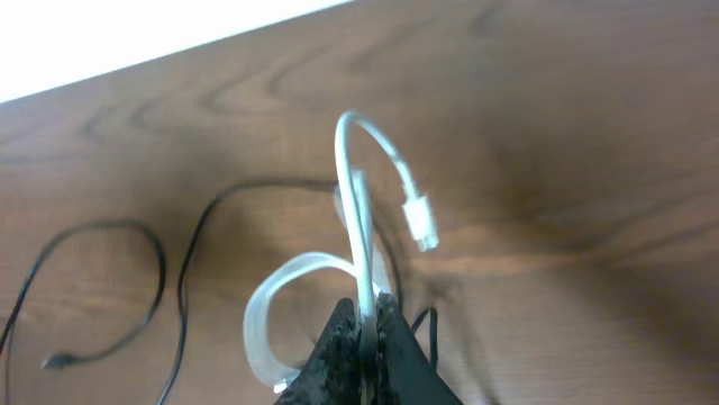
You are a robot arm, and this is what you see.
Operator: I'd like to know the distance between the spot at x=354, y=297 and the spot at x=98, y=114. Give it in cm. Use a full sentence.
Robot: The straight-line distance between the spot at x=354, y=297 and the spot at x=98, y=114 is 45.9 centimeters.
Operator: Quick check: how far is the spot at x=521, y=250 from the spot at x=151, y=16? Give it in cm. Use a full sentence.
Robot: The segment joining the spot at x=521, y=250 and the spot at x=151, y=16 has a length of 50.4 centimeters.
Operator: Work out whether the spot at x=360, y=374 or the spot at x=358, y=75 is the more distant one. Use a full sentence.
Robot: Comparing how far the spot at x=360, y=374 and the spot at x=358, y=75 are from the camera, the farther is the spot at x=358, y=75.
Operator: what's the real distance the spot at x=546, y=338 to the spot at x=360, y=374
Give it in cm. Use a full sentence.
Robot: Going straight from the spot at x=546, y=338 to the spot at x=360, y=374 covers 26.9 centimeters.
Operator: Estimate the distance between the camera and the spot at x=151, y=16. Give it in cm. Use a full sentence.
Robot: Judging by eye, the spot at x=151, y=16 is 45.3 centimeters from the camera.
Operator: Please report the distance between the lens and the spot at x=98, y=114. Give it in cm. Use a full sentence.
Robot: The spot at x=98, y=114 has a depth from the camera of 51.2 centimeters.
Operator: Looking at this photo, what's the depth of the spot at x=354, y=297? Give it in cm. Use a full sentence.
Robot: The depth of the spot at x=354, y=297 is 32.7 centimeters.
